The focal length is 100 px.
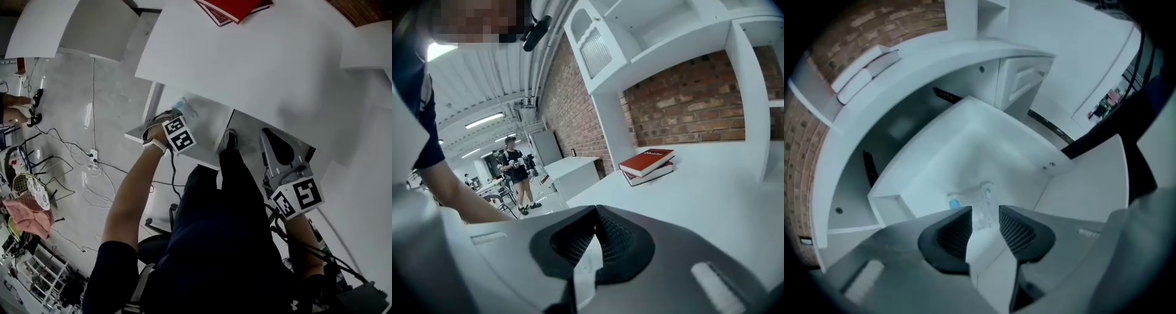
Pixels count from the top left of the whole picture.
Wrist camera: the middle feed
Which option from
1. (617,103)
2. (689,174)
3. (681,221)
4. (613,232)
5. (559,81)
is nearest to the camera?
(613,232)

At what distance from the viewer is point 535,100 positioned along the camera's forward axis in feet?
8.339

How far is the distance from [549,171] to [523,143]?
3.674 meters

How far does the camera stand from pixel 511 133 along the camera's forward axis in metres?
3.921

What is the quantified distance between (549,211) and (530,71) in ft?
8.702

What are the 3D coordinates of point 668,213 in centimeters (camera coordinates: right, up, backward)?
(22.9, -16.6, -22.2)

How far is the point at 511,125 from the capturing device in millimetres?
3561

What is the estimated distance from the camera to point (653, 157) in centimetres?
42.4

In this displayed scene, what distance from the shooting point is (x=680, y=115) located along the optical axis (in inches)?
16.36

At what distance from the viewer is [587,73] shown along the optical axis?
0.467 meters

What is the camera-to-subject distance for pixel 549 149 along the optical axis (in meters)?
2.303

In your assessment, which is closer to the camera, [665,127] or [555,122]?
[665,127]

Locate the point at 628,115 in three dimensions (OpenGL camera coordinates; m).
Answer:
(0.307, 0.320, -0.711)

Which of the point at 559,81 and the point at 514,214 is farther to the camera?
the point at 514,214

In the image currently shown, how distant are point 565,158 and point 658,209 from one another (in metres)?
1.884

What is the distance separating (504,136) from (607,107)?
5104 mm

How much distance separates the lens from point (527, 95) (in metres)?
1.983
